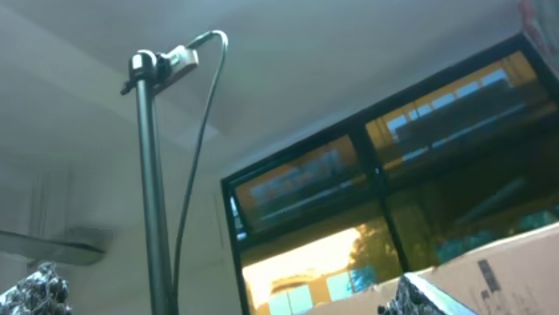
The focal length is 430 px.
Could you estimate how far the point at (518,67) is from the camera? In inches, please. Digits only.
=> 122.4
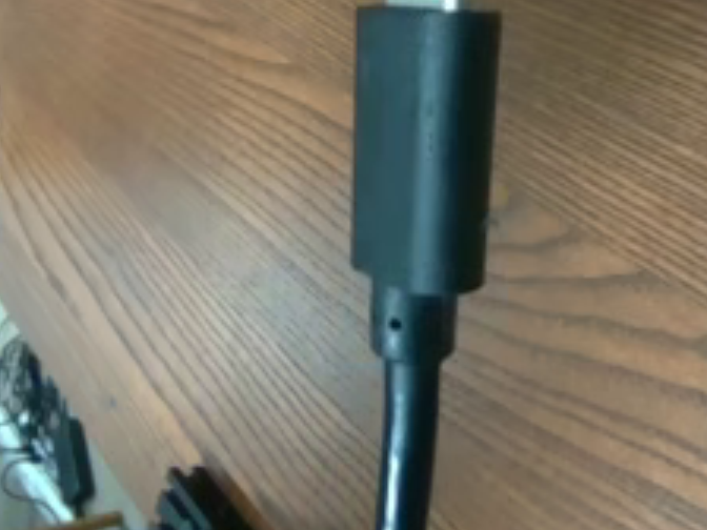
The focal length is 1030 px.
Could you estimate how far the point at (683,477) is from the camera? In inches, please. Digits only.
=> 12.2
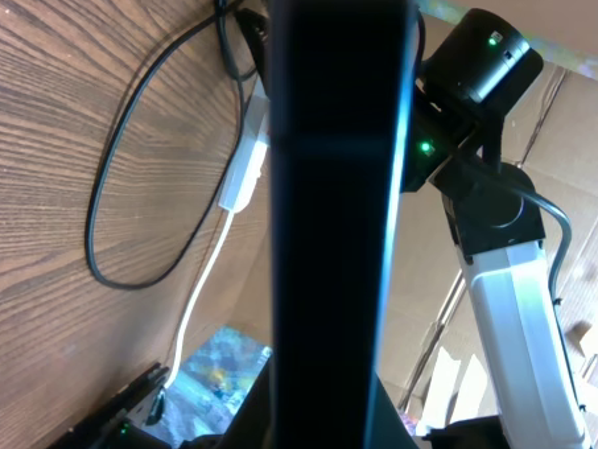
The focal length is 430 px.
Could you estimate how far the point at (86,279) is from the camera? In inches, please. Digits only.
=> 12.8
